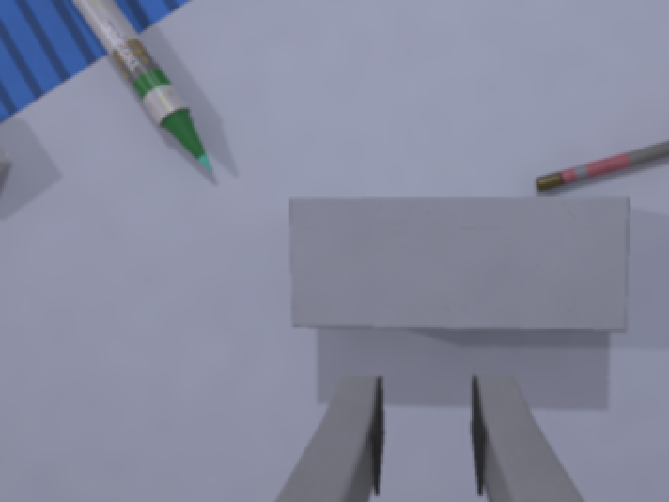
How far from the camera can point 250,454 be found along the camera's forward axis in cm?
31.2

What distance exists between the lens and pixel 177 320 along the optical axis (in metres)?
0.315

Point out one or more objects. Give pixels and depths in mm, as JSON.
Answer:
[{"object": "marker", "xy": [124, 46], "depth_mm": 293}, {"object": "pen", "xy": [660, 151], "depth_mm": 249}, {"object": "block", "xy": [459, 262], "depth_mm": 224}]

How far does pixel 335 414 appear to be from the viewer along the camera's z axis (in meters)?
0.126

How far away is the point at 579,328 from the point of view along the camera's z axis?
21.5cm

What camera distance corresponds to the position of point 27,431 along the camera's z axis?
0.339 meters

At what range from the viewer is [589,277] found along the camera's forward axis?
0.213 m

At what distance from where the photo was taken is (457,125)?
27.6cm
